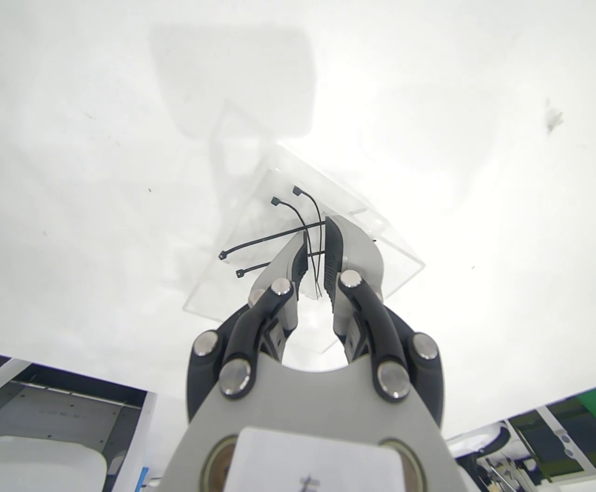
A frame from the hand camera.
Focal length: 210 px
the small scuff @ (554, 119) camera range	4.5 inches.
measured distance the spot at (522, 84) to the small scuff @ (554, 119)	1.3 inches.
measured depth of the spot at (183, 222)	5.1 inches.
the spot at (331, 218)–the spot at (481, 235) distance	4.9 inches.
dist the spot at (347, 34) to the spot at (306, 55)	0.8 inches.
